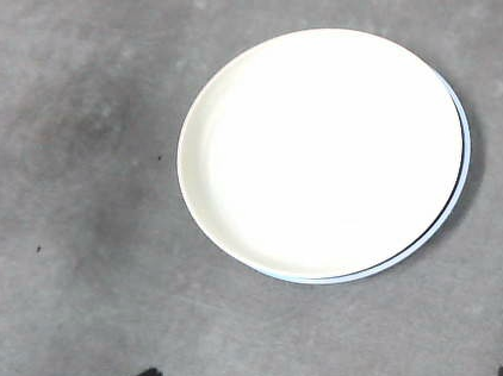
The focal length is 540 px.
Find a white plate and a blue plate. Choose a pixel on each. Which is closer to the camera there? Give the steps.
White plate: at (321, 150), depth ≈ 41.7 cm
Blue plate: at (463, 174), depth ≈ 36.4 cm
Comparison: 36.4 < 41.7
Closer: blue plate
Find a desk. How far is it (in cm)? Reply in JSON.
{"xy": [333, 365], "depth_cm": 35.7}
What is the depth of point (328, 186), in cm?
40.5
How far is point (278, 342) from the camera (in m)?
0.371
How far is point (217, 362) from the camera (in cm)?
37.4
